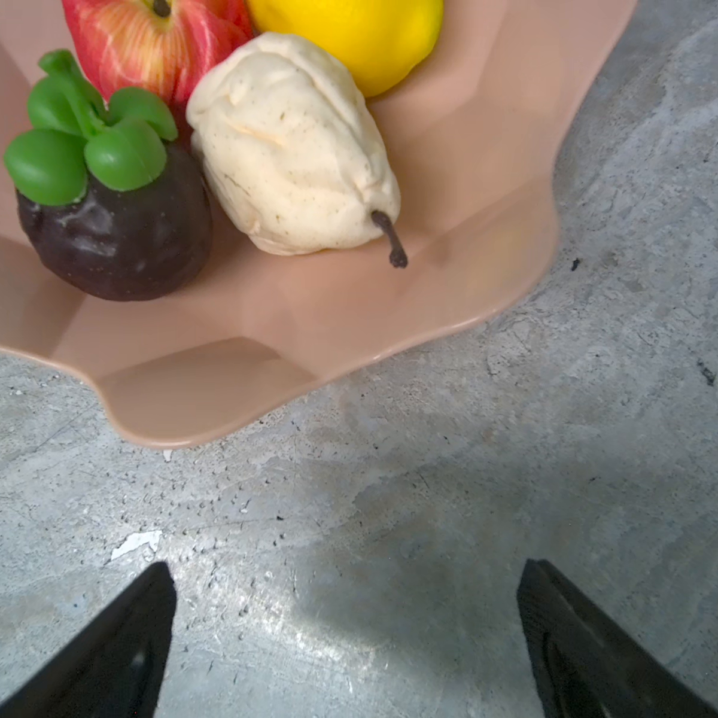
<question>Seen from the wrist camera, if the red apple at column 148, row 43 were carried over to a box held by the gripper, which way would the red apple at column 148, row 43 move, left or right?
1: right
2: left</question>
<answer>1</answer>
<question>Suppose someone mistakenly exchanged the positions of the yellow lemon at column 379, row 36 and the red apple at column 148, row 43. Would the red apple at column 148, row 43 end up on the right or left of the yellow lemon at column 379, row 36 from this camera's view?
1: left
2: right</question>
<answer>2</answer>
